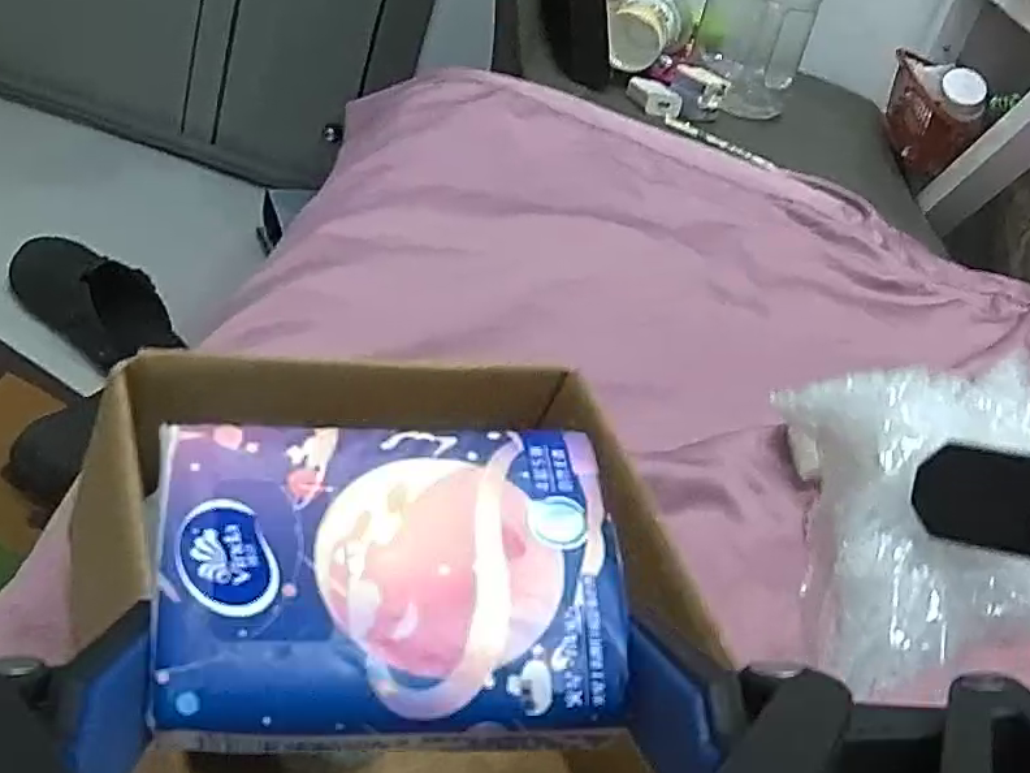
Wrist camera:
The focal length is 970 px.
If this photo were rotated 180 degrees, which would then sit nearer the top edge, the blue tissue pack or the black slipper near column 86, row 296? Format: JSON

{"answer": "the blue tissue pack"}

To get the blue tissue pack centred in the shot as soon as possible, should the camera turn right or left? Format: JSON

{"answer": "left"}

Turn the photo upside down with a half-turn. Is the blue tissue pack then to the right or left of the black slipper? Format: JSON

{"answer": "left"}

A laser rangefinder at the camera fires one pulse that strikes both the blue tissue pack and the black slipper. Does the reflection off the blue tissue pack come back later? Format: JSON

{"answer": "no"}

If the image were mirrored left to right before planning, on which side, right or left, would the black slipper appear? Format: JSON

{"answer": "right"}

